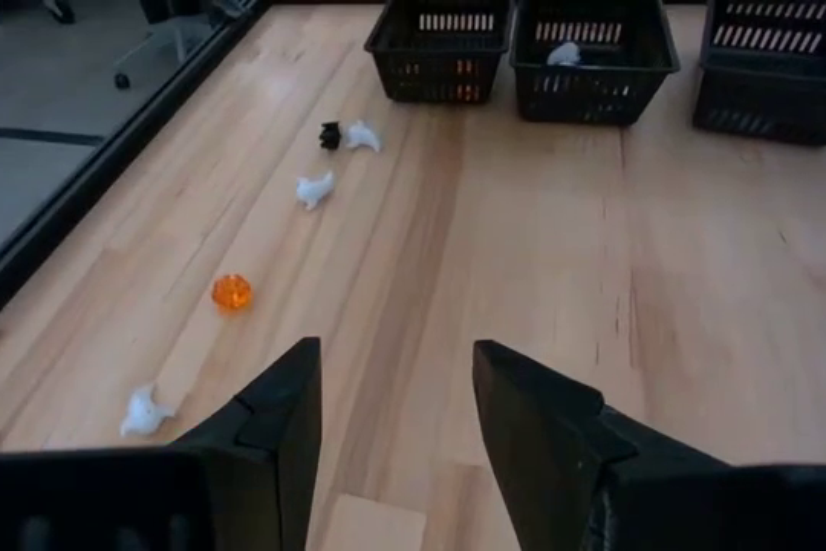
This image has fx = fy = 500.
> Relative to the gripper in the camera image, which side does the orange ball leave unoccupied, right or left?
right
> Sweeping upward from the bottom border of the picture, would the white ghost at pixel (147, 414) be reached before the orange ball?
yes
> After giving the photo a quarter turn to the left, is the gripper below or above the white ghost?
above
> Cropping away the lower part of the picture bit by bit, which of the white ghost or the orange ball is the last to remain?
the orange ball
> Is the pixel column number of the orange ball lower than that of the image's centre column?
yes
